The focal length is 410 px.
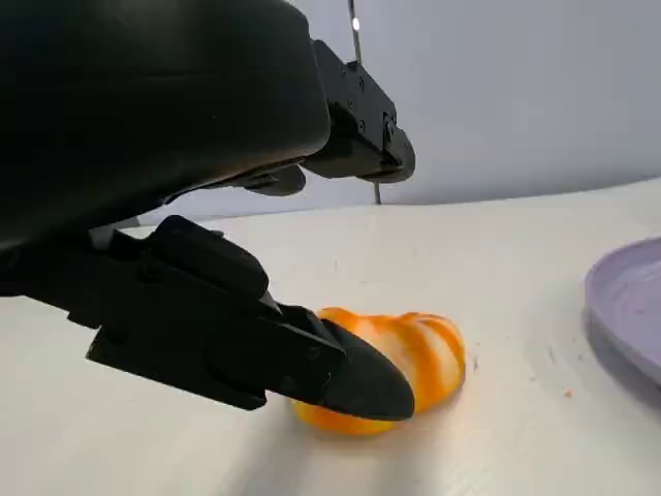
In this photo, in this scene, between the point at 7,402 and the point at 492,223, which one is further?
the point at 492,223

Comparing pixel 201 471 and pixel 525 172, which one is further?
pixel 525 172

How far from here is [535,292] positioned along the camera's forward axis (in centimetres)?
31.8

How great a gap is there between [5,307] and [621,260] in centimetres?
62.7

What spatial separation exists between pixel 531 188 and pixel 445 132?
0.13 metres

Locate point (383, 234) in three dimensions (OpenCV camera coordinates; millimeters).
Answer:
(54, -18, 463)

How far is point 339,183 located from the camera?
551mm

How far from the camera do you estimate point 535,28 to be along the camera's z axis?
0.41 meters

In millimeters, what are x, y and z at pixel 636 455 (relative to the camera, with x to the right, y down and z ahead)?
(138, 95, 185)

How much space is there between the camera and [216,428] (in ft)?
0.80

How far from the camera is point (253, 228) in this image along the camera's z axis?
55.4 cm

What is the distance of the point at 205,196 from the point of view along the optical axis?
0.60 meters

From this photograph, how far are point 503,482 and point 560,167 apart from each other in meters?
0.41

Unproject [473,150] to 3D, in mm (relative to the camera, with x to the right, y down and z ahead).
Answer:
(167, -121, 493)

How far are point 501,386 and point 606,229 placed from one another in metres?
0.24

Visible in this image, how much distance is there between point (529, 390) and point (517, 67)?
0.36 meters

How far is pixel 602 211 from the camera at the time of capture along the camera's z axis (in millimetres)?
425

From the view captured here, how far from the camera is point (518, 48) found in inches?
16.81

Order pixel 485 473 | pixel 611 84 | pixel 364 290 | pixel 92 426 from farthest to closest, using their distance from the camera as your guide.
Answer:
1. pixel 611 84
2. pixel 364 290
3. pixel 92 426
4. pixel 485 473

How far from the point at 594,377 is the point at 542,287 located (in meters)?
0.10

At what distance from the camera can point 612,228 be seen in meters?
0.39

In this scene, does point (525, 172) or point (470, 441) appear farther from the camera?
point (525, 172)

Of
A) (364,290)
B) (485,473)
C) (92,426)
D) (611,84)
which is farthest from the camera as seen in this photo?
(611,84)
